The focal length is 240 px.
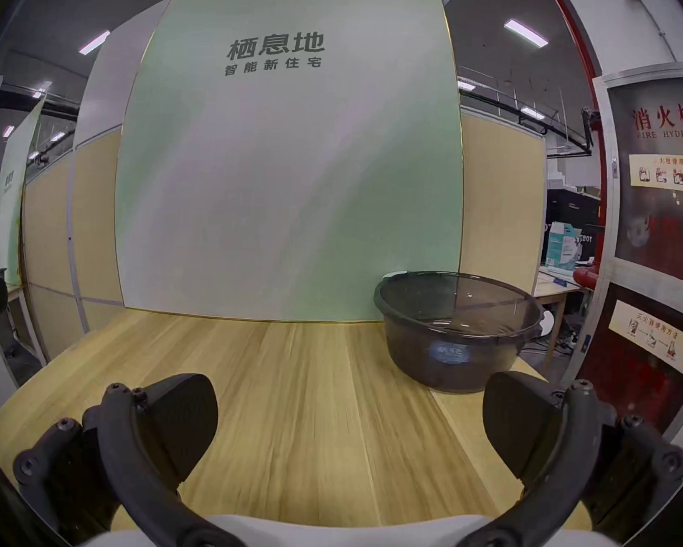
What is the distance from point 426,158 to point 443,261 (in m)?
0.29

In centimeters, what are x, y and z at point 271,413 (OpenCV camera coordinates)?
(-11.7, 23.1, 34.0)

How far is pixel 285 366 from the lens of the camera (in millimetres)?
469

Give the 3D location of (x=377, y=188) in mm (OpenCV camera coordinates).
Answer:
(93, -222, 588)

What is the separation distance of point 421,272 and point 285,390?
44.9 cm

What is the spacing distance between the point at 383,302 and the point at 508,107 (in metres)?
6.33

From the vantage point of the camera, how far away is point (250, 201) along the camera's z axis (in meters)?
0.58

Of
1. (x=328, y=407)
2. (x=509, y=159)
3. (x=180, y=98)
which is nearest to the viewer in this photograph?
(x=328, y=407)

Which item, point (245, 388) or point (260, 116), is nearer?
point (245, 388)

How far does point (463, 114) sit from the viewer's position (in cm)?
56.4

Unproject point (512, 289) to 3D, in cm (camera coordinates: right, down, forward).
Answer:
(42.3, 4.4, 48.7)

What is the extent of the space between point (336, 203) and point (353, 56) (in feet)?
1.50

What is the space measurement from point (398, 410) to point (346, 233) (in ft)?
1.42

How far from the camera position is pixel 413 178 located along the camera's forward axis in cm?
58.5

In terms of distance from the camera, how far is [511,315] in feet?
1.51

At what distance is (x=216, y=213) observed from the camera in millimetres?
582

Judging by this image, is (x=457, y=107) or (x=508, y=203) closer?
(x=457, y=107)

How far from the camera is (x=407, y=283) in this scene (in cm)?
59.1

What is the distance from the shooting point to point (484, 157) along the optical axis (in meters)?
0.60

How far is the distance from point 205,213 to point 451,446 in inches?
29.67

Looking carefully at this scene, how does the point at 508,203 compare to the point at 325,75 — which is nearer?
the point at 325,75

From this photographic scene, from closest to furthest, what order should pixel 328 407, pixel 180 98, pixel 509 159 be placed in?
1. pixel 328 407
2. pixel 180 98
3. pixel 509 159

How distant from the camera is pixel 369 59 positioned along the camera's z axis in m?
0.50
